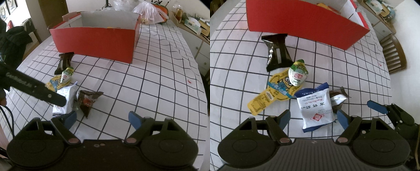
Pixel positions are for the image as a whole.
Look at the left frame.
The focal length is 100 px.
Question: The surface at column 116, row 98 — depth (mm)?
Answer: The camera is 214 mm from the surface at column 116, row 98.

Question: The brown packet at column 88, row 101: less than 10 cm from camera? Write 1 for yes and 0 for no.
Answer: 0

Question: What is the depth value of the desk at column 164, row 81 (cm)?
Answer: Depth: 22.6 cm.

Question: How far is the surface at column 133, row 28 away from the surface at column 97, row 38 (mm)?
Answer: About 222 mm, straight-line.

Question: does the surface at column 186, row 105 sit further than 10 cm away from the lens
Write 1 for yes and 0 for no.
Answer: 1

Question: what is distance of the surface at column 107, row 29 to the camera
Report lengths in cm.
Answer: 19.7 cm or so.

